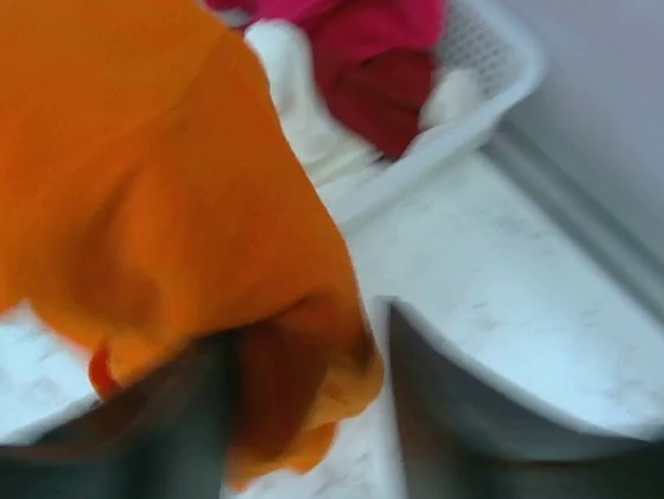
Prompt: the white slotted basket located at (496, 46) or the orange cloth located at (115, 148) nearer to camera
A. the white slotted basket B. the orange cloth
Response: B.

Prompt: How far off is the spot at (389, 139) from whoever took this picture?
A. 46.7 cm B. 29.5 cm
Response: A.

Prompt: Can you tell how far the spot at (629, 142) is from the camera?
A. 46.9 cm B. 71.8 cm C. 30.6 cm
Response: A.

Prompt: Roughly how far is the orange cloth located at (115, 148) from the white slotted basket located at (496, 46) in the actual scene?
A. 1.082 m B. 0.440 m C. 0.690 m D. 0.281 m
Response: B.

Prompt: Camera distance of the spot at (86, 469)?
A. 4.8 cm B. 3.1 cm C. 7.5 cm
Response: C.

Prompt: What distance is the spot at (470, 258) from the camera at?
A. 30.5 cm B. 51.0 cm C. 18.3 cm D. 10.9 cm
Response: B.

